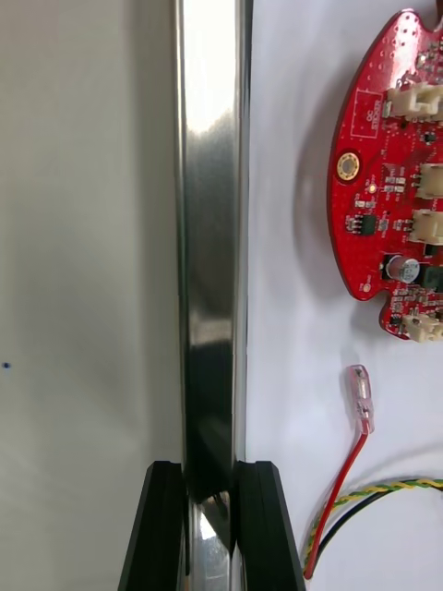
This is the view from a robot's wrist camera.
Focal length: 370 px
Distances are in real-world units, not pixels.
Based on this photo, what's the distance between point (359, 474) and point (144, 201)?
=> Just about 14 cm.
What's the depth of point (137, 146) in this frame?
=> Somewhere near 10 cm.
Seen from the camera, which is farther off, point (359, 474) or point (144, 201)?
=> Point (359, 474), I'd say.
